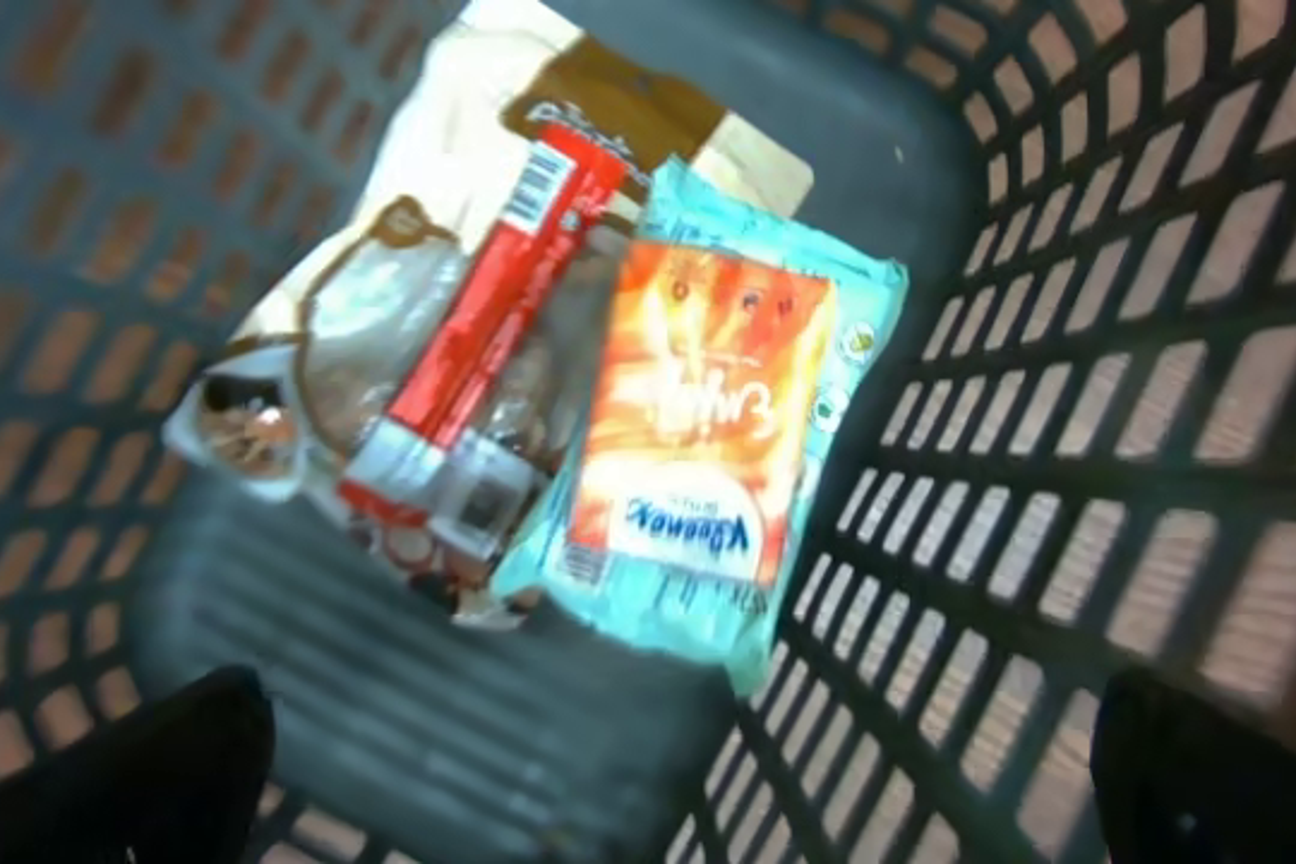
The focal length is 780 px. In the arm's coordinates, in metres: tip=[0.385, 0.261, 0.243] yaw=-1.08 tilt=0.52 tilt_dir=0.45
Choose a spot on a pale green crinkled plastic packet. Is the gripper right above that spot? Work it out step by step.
Pale green crinkled plastic packet: pixel (670, 610)
Spot straight below the gripper: (655, 587)
Error right in the picture ≈ 0.004 m
Error up in the picture ≈ -0.007 m
Picture right, in the arm's axes = (cos(yaw), sin(yaw)) = (cos(-1.08), sin(-1.08)) = (0.471, -0.882)
Picture up, in the arm's axes = (-sin(yaw), cos(yaw)) = (0.882, 0.471)
Move = error right · picture right + error up · picture up = 0.004 · (0.471, -0.882) + (-0.007) · (0.882, 0.471) = (-0.004, -0.007) m
Goal = tip + move = (0.385, 0.261) + (-0.004, -0.007) = (0.381, 0.254) m
Length of the move = √((-0.004)² + (-0.007)²) = 0.008 m
Lined up (within 0.02 m)? 0.008 < 0.02, so yes
